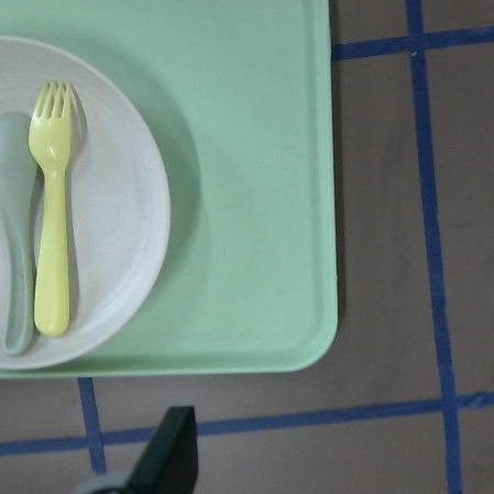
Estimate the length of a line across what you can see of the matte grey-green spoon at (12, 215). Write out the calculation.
True span ≈ 15.2 cm
Opposite edges: (4, 115), (24, 351)
Apparent span = sqrt((24 - 4)^2 + (351 - 115)^2) = 237 px
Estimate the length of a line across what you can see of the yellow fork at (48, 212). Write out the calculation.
True span ≈ 16.1 cm
Opposite edges: (47, 335), (51, 81)
Apparent span = sqrt((51 - 47)^2 + (335 - 81)^2) = 254 px
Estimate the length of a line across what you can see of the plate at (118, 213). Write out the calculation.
True span ≈ 19.1 cm
Opposite edges: (63, 51), (63, 361)
Apparent span = 361 - 51 = 310 px
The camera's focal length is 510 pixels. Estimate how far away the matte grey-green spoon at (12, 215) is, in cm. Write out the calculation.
Depth = focal length * true span / apparent span = 510 * 15.2 / 237 = 32.7 cm
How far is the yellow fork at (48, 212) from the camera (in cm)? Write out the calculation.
Depth = focal length * true span / apparent span = 510 * 16.1 / 254 = 32.3 cm
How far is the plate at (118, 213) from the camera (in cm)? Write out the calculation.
Depth = focal length * true span / apparent span = 510 * 19.1 / 310 = 31.4 cm
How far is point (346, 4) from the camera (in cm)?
31.8
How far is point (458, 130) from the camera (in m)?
0.326
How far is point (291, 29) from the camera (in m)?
0.317
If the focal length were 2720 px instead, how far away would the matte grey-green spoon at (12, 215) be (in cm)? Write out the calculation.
Depth = focal length * true span / apparent span = 2720 * 15.2 / 237 = 174.4 cm
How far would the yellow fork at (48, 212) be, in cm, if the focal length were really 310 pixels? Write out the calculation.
Depth = focal length * true span / apparent span = 310 * 16.1 / 254 = 19.6 cm
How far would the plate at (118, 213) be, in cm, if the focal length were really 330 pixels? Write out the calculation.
Depth = focal length * true span / apparent span = 330 * 19.1 / 310 = 20.3 cm
